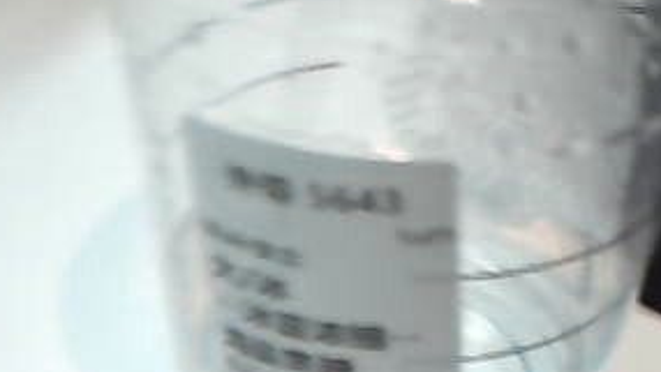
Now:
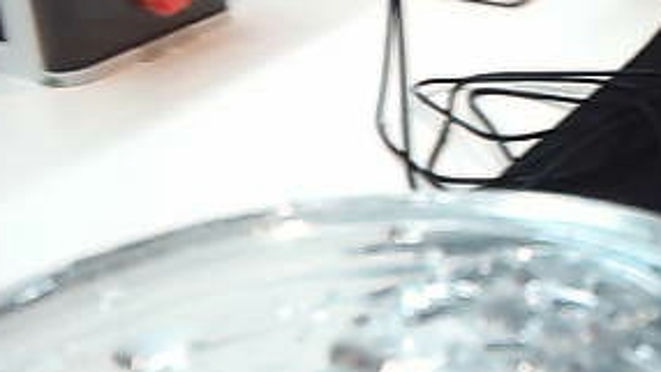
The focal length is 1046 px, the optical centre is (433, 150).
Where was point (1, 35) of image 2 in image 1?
out of view
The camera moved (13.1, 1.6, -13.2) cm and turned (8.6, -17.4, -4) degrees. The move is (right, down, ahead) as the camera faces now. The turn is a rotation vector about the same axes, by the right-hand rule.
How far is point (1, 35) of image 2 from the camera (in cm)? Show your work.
Same point in image 1: out of view, so can't triangulate
Estimated depth ≈ 53.6 cm
